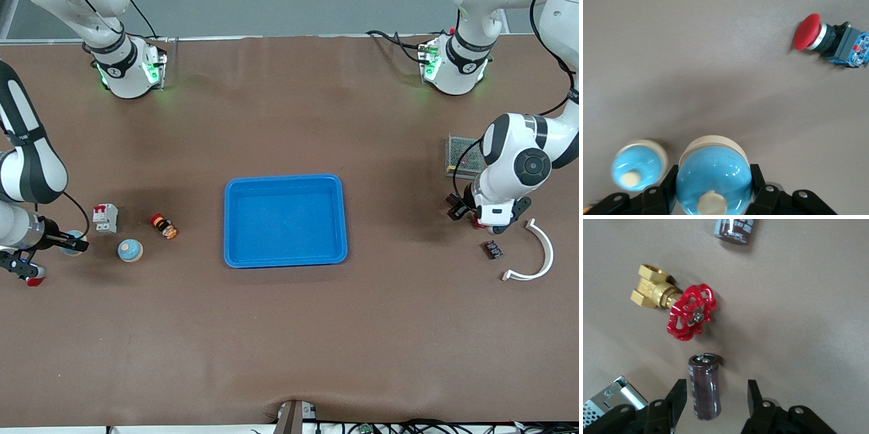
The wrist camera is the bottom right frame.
which of the dark brown electrolytic capacitor at pixel (705,387) and the red handwheel at pixel (692,311) does the camera see from farther away The dark brown electrolytic capacitor
dist the red handwheel at pixel (692,311) to the dark brown electrolytic capacitor at pixel (705,387)? 0.075 metres
Is the spot at pixel (708,357) or is the spot at pixel (633,380) the farther one from the camera? The spot at pixel (633,380)
Camera distance of the spot at pixel (778,246)? 0.148 metres
How far from the camera would you say the spot at pixel (811,320) is? 0.160 metres
